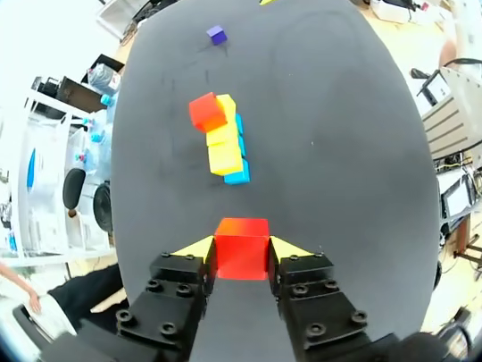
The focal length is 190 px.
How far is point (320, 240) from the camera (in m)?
0.24
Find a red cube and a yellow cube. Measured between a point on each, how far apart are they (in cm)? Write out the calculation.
Red cube: pixel (207, 112), depth ≈ 18.8 cm
Yellow cube: pixel (225, 156), depth ≈ 20.8 cm
Difference in the image plane ≈ 4.9 cm
Depth difference = 20.8 - 18.8 = 2.0 cm
Total distance = √(difference in the image plane² + depth difference²) = √(4.9² + 2.0²) = 5.3 cm
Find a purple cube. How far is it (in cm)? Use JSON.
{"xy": [217, 34], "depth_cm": 32.5}
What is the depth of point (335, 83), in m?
0.27
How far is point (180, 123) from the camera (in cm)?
34.3
